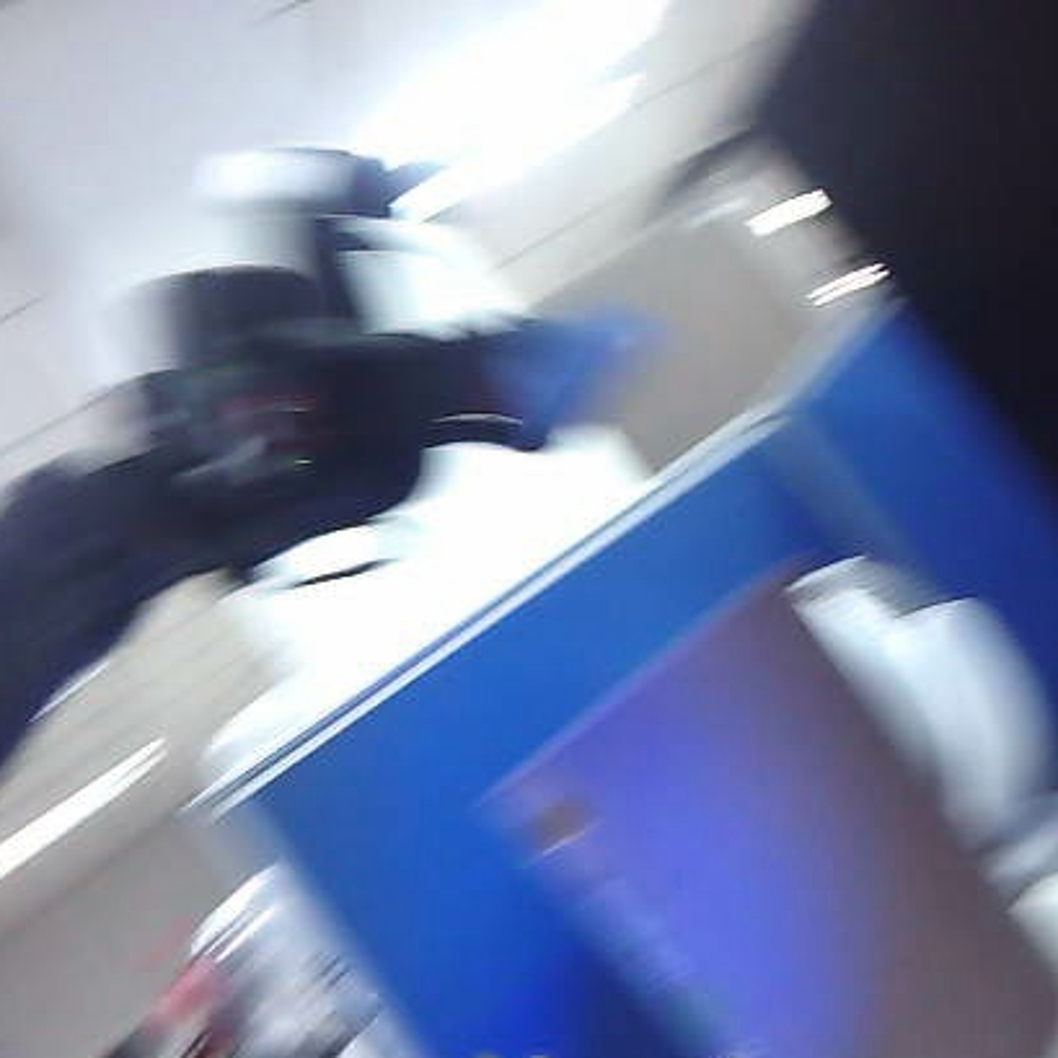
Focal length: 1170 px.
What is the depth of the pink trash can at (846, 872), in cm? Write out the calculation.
Real span ≈ 15.7 cm
Edges: (680, 1004), (940, 799)
Span in pixels = √((940 - 680)² + (1004 - 799)²) = 331 px
Distance from the camera = focal length × real span / span in pixels = 1170 × 15.7 / 331 = 55.5 cm
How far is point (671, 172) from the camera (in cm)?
395.2
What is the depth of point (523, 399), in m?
0.404
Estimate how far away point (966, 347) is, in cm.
66.2
